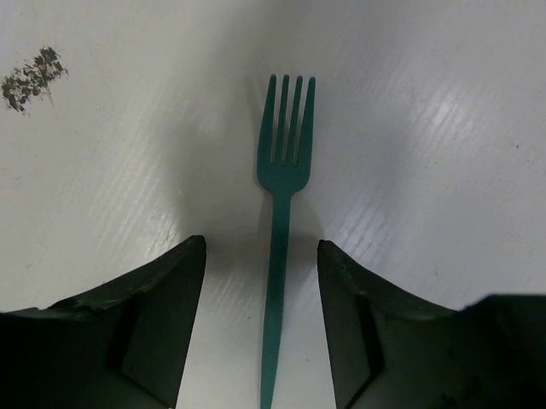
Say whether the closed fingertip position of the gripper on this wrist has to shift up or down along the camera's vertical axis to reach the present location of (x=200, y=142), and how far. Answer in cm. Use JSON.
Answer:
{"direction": "up", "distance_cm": 4.4}

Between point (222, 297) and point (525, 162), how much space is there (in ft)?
0.50

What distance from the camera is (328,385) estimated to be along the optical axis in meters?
0.18

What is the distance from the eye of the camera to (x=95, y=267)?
15.4 centimetres

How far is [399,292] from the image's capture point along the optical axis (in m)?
0.09

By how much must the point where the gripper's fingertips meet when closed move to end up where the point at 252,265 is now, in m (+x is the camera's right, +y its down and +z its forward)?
(-0.003, 0.010, 0.007)

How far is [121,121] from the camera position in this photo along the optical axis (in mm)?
136

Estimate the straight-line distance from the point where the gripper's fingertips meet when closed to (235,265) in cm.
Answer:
1.7

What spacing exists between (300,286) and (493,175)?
101 mm

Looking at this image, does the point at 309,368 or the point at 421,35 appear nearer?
the point at 421,35

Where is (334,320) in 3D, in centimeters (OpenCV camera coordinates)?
(1.9, 3.6, 10.5)

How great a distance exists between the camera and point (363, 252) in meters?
0.16

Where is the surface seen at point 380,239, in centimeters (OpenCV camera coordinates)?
(5.0, 1.5, 15.5)

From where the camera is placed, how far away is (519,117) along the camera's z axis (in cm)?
14.2

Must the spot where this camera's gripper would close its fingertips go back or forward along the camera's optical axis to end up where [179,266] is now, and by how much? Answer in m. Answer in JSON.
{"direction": "back", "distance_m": 0.035}

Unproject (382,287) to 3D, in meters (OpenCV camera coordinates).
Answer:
(0.029, 0.021, 0.089)

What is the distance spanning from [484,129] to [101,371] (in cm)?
16.1

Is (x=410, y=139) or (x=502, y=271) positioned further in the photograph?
(x=502, y=271)

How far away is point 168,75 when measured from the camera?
5.19 inches

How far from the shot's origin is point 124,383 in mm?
75

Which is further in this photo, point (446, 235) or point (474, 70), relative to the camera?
point (446, 235)

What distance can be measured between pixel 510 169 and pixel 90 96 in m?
0.18

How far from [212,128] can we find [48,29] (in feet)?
0.23

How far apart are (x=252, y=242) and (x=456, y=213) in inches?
3.73

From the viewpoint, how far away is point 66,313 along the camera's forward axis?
0.202 feet
